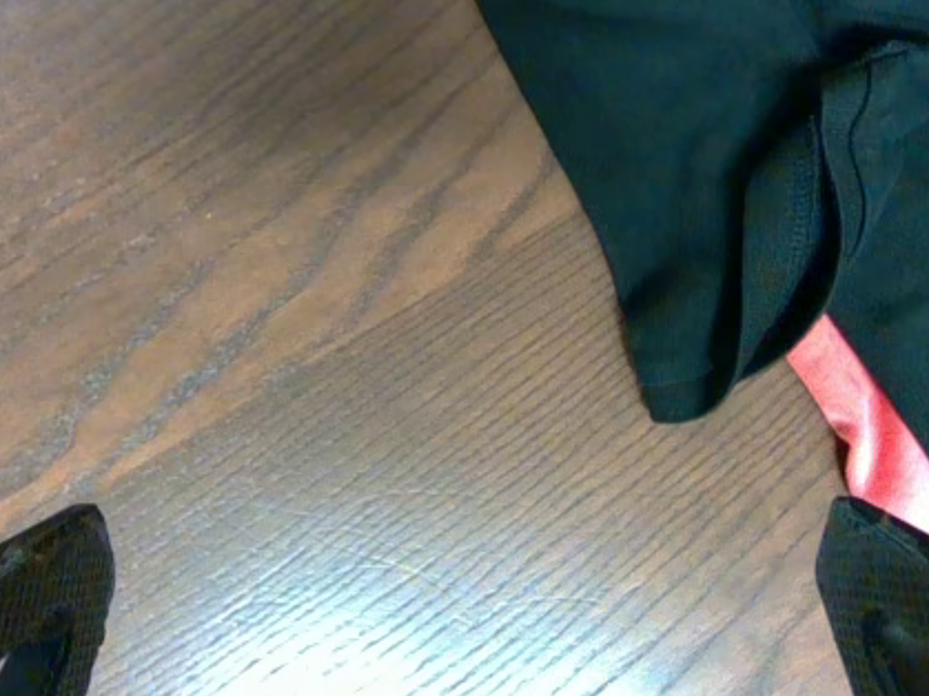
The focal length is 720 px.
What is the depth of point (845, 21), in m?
0.261
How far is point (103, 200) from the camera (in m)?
0.238
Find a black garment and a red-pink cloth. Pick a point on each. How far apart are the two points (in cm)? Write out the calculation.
Black garment: at (848, 87), depth ≈ 23.5 cm
Red-pink cloth: at (892, 477), depth ≈ 25.0 cm
Gap across the image ≈ 13.4 cm
Depth gap = 25.0 − 23.5 = 1.5 cm
Distance = √(gap across the image² + depth gap²) = √(13.4² + 1.5²) = 13.5 cm
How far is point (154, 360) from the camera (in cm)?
23.6
